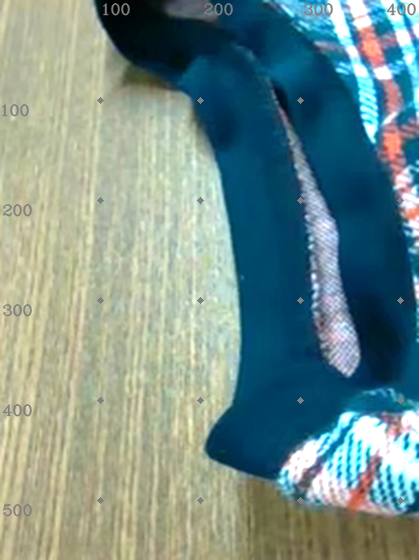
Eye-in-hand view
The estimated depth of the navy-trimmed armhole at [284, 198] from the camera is 18.2 cm.
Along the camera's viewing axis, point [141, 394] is 17.6 cm out.
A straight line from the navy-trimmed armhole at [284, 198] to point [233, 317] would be 3.3 cm long.
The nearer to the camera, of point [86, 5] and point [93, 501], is point [93, 501].
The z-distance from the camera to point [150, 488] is 16.2 cm.
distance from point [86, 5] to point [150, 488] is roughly 19.7 cm
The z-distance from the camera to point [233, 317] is 17.8 cm.
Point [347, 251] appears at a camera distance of 16.8 cm.
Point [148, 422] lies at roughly 17.1 cm from the camera.
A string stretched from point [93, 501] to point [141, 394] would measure 2.8 cm.
